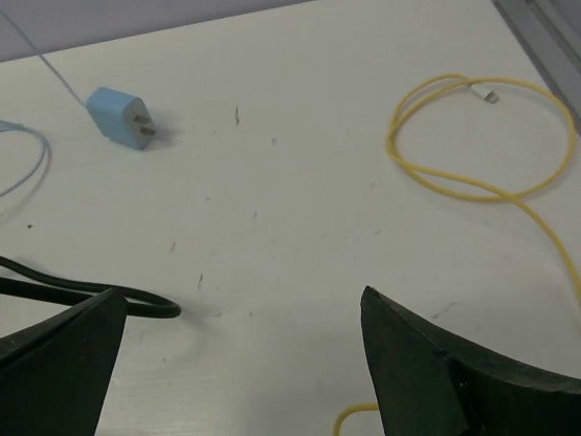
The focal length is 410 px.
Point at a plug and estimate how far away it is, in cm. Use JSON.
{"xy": [121, 115], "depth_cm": 32.2}
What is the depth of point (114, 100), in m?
0.327
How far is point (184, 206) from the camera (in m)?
0.311
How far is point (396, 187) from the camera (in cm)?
28.6
